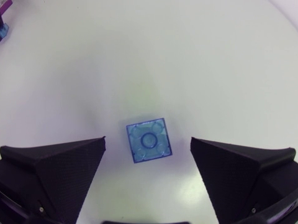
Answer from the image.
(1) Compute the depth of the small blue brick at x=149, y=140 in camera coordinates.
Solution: about 10.8 centimetres
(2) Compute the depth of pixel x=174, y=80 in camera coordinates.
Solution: about 13.8 centimetres
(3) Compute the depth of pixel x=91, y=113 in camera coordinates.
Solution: about 13.1 centimetres
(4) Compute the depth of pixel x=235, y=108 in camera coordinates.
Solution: about 13.3 centimetres
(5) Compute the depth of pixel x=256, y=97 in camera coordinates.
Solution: about 13.6 centimetres
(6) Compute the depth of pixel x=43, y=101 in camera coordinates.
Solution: about 13.2 centimetres
